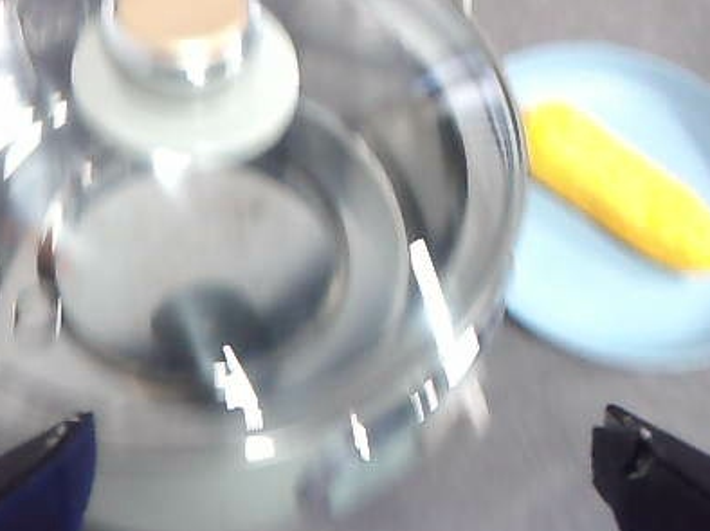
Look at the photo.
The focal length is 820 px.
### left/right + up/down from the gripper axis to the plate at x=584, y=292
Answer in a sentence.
Move 0.12 metres right and 0.09 metres down.

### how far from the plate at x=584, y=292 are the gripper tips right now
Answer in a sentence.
I estimate 0.32 metres.

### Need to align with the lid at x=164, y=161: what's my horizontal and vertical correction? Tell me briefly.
About 0.06 metres left and 0.01 metres up.

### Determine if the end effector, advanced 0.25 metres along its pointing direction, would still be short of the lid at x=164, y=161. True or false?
False

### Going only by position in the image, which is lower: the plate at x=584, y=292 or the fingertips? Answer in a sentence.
The fingertips are lower in the image.

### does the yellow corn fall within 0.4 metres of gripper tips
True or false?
True

